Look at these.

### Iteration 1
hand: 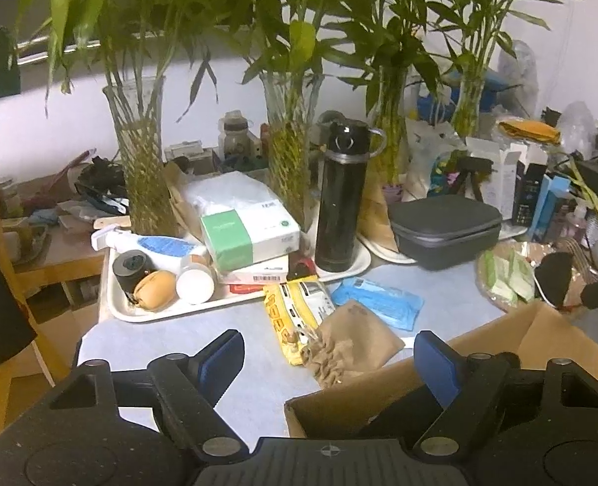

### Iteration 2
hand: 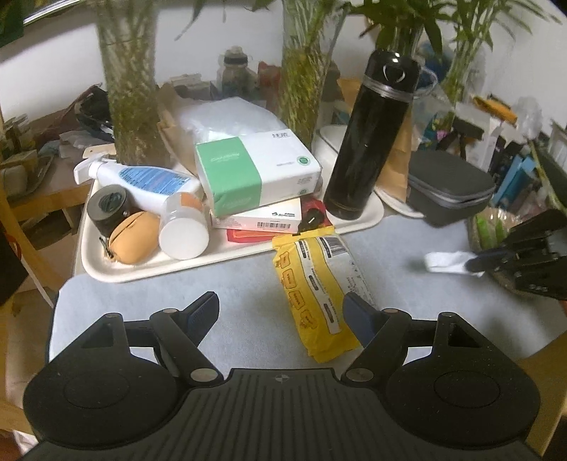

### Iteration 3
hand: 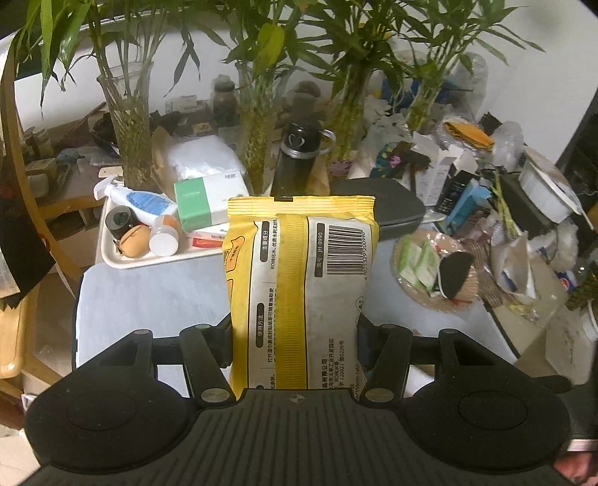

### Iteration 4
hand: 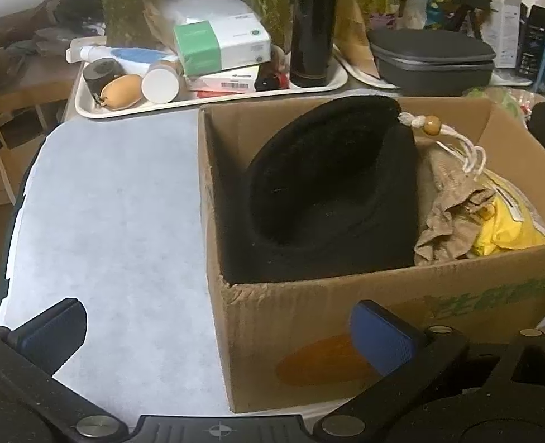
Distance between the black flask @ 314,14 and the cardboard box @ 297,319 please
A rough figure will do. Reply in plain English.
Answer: roughly 49 cm
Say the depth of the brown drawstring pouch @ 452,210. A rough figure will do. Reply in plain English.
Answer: That's 22 cm.
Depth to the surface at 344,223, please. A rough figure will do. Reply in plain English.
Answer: It's 22 cm away.
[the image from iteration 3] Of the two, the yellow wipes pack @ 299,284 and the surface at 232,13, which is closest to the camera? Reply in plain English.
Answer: Closer: the yellow wipes pack @ 299,284
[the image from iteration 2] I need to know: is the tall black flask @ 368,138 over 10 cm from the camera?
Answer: Yep.
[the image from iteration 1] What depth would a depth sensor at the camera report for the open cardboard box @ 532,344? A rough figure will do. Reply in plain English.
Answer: The depth is 29 cm.
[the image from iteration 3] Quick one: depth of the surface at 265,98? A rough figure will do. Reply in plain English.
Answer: It's roughly 46 cm from the lens.
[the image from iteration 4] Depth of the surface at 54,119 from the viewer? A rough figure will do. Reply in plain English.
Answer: The camera is 89 cm from the surface at 54,119.
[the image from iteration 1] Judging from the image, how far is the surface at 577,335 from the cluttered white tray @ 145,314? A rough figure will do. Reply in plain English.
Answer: I'd say 52 cm.
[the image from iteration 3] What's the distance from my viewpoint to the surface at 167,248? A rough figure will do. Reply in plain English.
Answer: The depth is 45 cm.
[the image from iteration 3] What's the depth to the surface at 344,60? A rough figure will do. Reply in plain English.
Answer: It's about 43 cm away.
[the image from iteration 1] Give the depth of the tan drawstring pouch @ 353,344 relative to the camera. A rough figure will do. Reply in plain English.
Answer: Around 42 cm.
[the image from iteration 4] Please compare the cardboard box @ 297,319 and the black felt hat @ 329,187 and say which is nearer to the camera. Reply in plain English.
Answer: The cardboard box is closer to the camera.
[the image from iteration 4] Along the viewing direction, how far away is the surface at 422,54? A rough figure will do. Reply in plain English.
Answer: I'd estimate 56 cm.
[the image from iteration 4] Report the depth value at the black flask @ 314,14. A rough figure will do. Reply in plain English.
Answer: That's 54 cm.
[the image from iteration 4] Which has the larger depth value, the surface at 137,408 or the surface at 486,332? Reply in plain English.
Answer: The surface at 137,408 is deeper.
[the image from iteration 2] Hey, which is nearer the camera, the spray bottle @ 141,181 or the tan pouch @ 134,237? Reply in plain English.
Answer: It's the tan pouch.
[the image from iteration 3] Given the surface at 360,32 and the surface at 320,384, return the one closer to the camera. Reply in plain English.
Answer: Looks like the surface at 320,384.
